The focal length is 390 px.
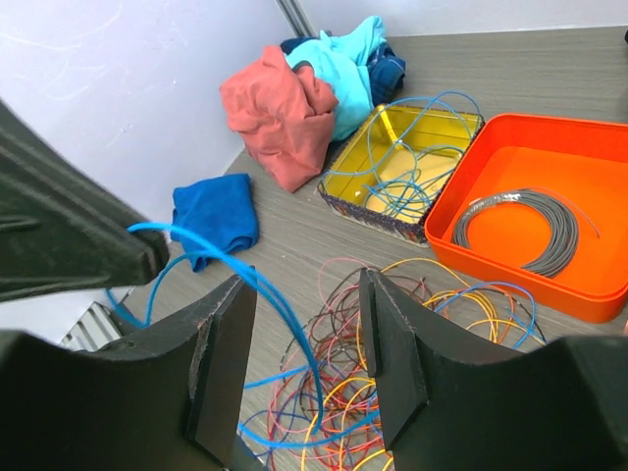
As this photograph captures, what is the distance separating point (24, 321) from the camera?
0.667 m

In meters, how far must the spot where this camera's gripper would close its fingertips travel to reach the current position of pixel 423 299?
0.312

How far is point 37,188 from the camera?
0.362ft

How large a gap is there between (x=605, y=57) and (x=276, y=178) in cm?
47.8

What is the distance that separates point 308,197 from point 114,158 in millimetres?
365

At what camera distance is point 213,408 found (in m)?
0.090

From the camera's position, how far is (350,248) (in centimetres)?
52.0

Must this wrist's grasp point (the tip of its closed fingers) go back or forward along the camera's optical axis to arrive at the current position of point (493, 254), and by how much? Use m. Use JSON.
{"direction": "forward", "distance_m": 0.269}

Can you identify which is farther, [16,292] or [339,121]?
[339,121]

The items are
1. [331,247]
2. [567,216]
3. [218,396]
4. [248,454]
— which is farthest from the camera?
[331,247]

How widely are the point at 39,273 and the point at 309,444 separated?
361 millimetres

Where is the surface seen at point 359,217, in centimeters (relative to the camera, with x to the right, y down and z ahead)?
(5.8, -2.3, 50.9)

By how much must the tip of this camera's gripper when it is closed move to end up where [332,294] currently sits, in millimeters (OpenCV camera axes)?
(24, 59, 344)

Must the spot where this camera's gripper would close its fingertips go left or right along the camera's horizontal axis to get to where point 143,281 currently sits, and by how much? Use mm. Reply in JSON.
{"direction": "left", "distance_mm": 52}

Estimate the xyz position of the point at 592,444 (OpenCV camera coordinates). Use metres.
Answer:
(0.024, 0.018, 0.033)

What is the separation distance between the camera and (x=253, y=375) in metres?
0.485

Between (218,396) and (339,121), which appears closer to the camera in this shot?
(218,396)

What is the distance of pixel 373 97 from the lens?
0.608 metres

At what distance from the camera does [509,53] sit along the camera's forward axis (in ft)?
1.874

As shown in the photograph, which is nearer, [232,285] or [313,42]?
[232,285]

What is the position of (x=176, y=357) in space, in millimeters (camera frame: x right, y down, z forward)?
(-24, 21, 67)

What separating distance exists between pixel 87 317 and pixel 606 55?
92.4 centimetres

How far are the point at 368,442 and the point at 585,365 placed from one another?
39.5cm

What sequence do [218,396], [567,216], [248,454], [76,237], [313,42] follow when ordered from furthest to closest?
[313,42] → [248,454] → [567,216] → [76,237] → [218,396]

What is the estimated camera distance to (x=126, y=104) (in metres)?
0.670

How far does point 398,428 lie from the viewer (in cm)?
9.2

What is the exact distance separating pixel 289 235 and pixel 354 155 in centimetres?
15.4
